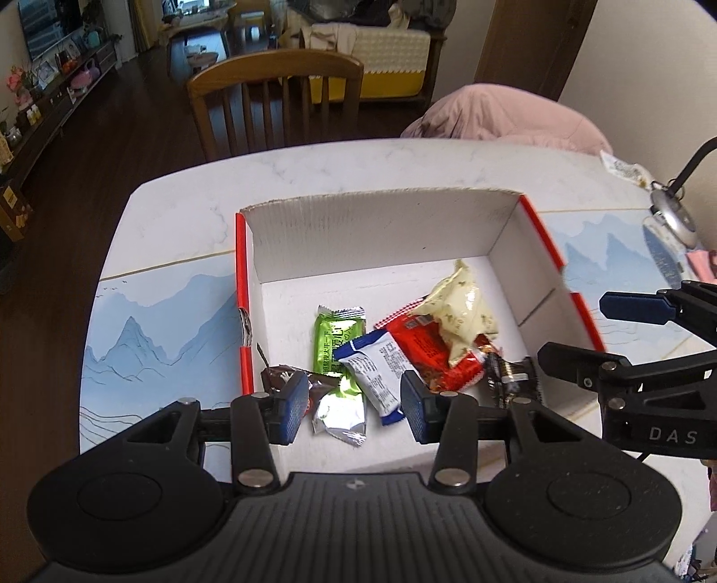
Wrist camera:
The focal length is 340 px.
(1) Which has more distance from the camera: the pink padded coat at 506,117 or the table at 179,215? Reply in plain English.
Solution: The pink padded coat, it's more distant.
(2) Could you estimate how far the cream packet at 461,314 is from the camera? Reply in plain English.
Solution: Looks like 264 mm.
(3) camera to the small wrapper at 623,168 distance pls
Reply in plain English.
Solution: It's 584 mm away.
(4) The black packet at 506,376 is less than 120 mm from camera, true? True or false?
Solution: false
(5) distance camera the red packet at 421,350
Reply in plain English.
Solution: 292 mm from the camera.
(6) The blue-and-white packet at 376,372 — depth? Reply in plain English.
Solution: It's roughly 272 mm from the lens.
